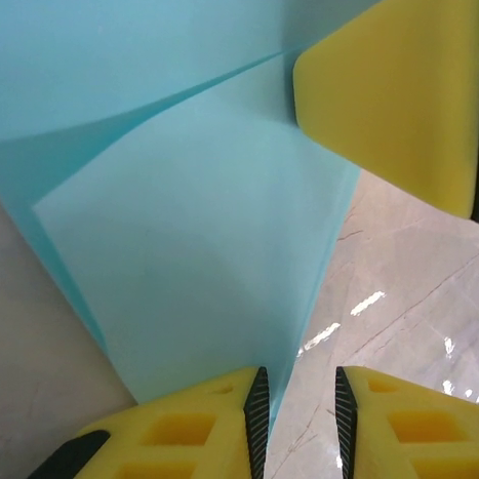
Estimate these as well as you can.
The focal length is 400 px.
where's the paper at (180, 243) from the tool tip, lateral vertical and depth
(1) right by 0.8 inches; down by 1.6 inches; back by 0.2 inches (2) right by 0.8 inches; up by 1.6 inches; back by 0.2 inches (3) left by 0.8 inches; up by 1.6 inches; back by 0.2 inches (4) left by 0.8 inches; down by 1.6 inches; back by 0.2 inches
3
